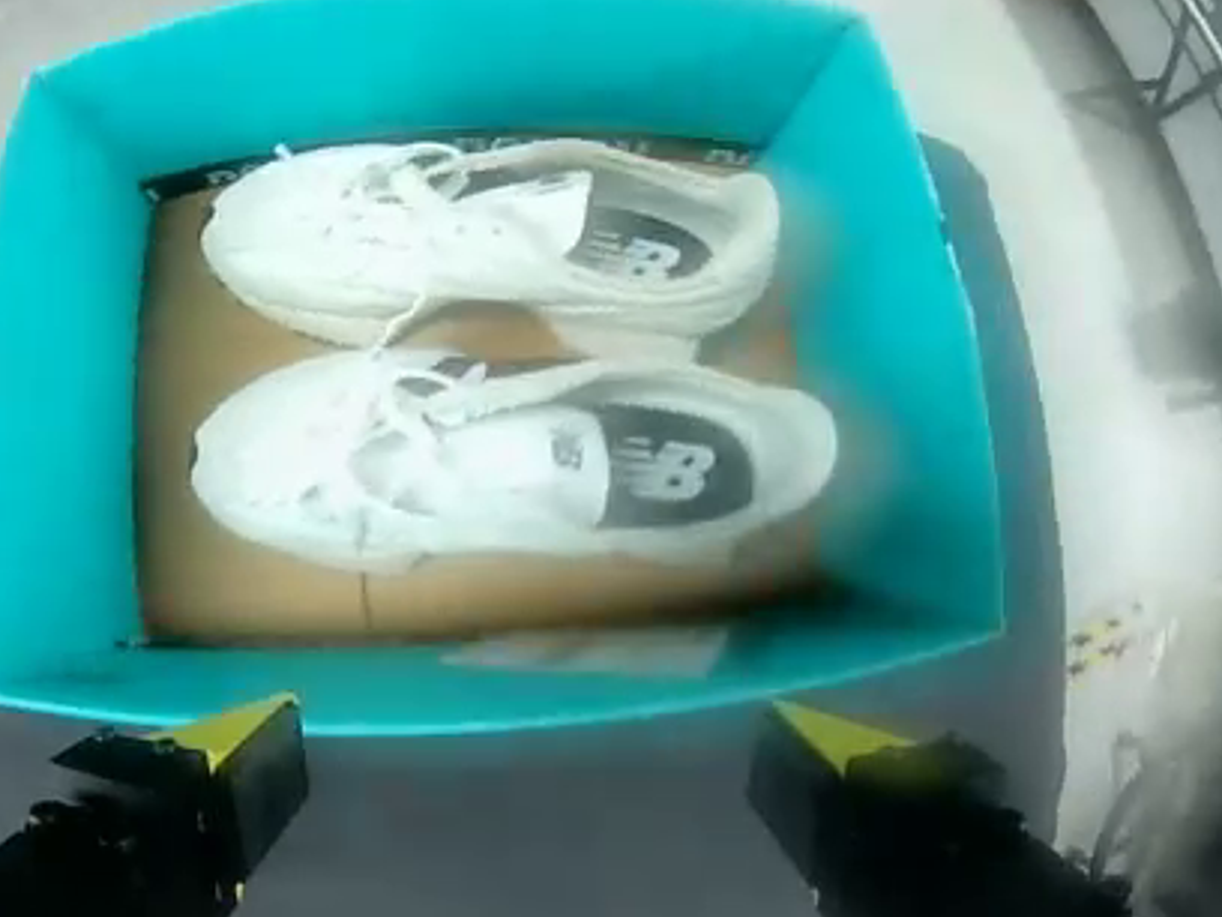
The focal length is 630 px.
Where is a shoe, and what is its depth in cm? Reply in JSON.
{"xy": [381, 459], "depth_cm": 24.9}
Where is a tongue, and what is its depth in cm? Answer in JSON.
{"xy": [528, 457], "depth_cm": 24.9}
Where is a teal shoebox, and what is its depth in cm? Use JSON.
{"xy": [528, 52], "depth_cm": 25.7}
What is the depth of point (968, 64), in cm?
41.0
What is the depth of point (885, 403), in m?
0.26
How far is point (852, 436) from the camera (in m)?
0.29
